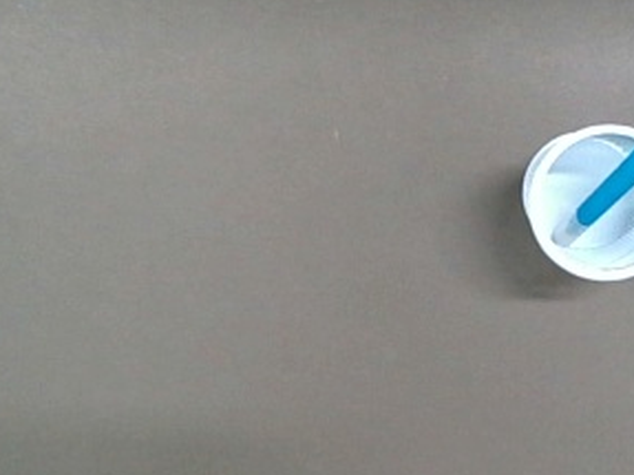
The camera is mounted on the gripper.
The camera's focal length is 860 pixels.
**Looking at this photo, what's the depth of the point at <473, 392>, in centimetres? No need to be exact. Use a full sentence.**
The point at <473, 392> sits 60 cm from the camera.

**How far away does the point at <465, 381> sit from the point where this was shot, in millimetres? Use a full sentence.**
Looking through the camera, the point at <465, 381> is about 599 mm away.

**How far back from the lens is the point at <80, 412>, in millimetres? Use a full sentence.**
The camera sees the point at <80, 412> at a depth of 646 mm.

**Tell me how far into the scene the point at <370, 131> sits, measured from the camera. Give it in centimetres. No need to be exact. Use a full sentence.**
The distance between the lens and the point at <370, 131> is 60 cm.

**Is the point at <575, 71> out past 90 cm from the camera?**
No

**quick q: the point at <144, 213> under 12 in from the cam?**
No

